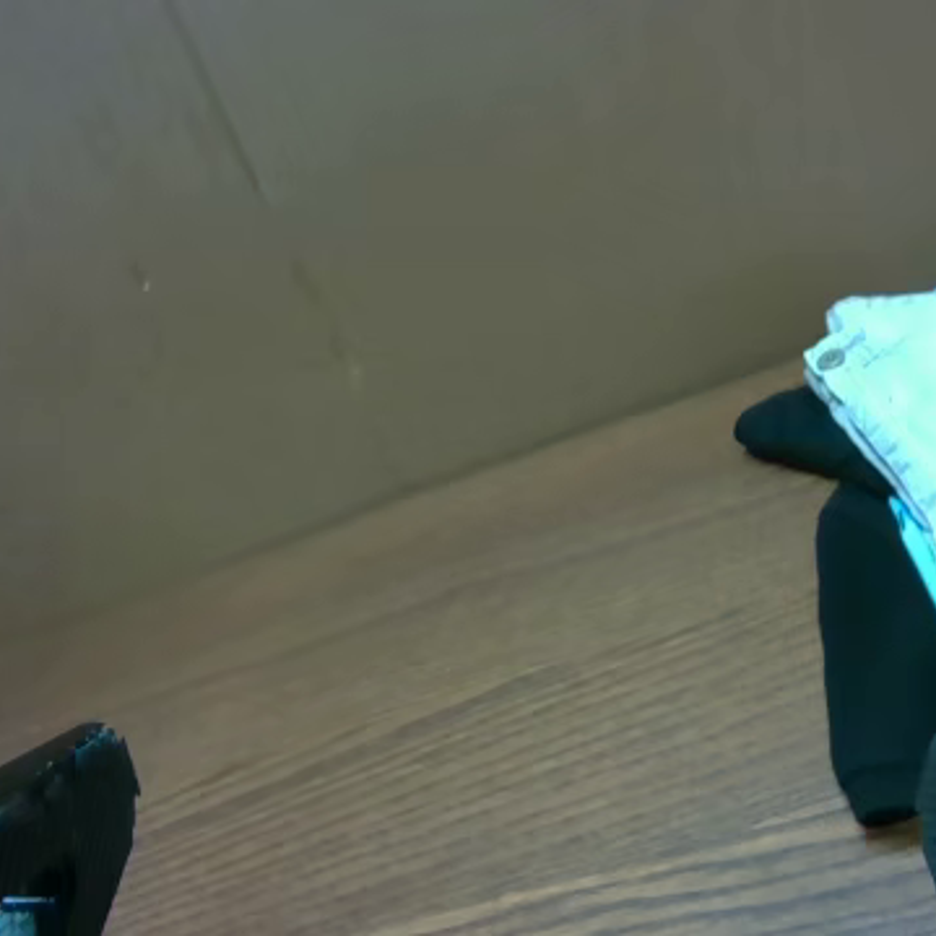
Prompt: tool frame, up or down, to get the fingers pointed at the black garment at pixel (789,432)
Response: You'd move down.

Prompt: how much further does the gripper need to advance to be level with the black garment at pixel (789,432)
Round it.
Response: The black garment at pixel (789,432): 38cm.

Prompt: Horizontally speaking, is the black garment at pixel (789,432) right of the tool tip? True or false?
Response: true

